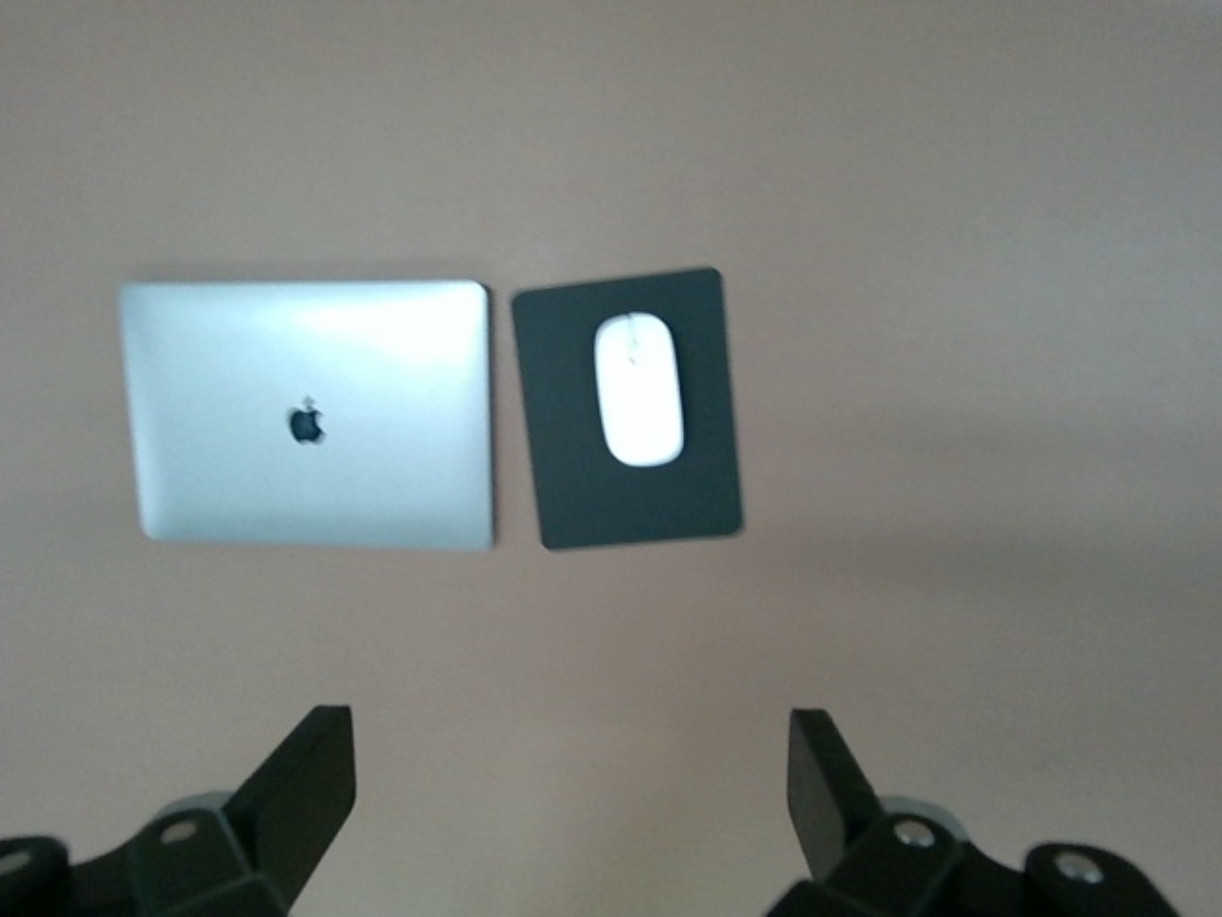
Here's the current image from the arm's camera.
Prompt: Compute the depth of the mouse at pixel [634, 344] in camera coordinates. Give it in centimeters. Number only.
Response: 55.4

Prompt: the mouse at pixel [634, 344] how wide
Give it in centimeters. Number only.
Response: 6.0

Prompt: Compute the depth of the laptop at pixel [302, 411] in camera coordinates. Give it in centimeters. Number only.
Response: 59.5

Prompt: Width of the laptop at pixel [302, 411] please. Give it in centimeters. Number only.
Response: 21.1

